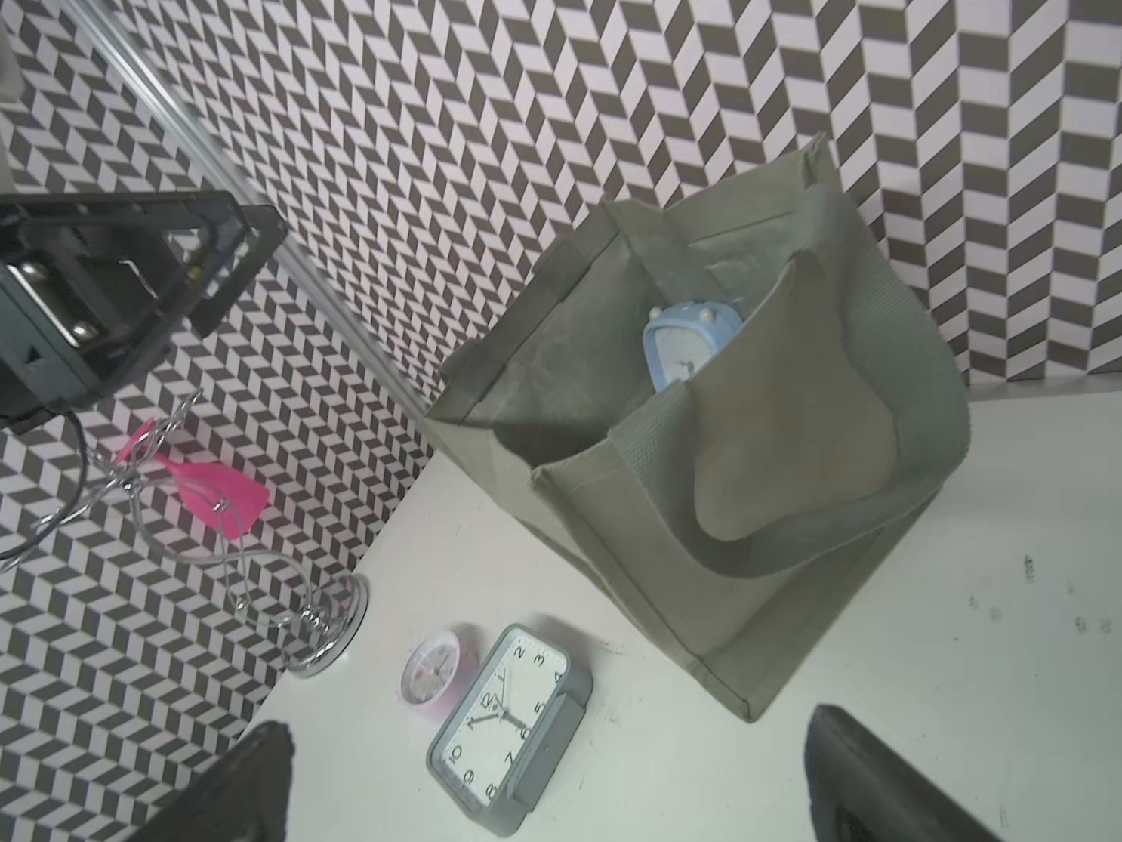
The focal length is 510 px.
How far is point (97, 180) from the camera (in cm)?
64.6
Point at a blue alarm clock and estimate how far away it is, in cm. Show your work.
Position in the image: (688, 350)
Edges: (645, 355), (738, 314)
Size in the image = sqrt((738 - 645)**2 + (355 - 314)**2) = 102 px
Actual size ~ 7.5 cm
Distance from the camera = focal length * actual size / size in the image = 510 * 7.5 / 102 = 37.5 cm
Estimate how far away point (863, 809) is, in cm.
6.7
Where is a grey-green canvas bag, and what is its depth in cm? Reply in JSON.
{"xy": [775, 421], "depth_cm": 24.6}
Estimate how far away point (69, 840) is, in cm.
59.8
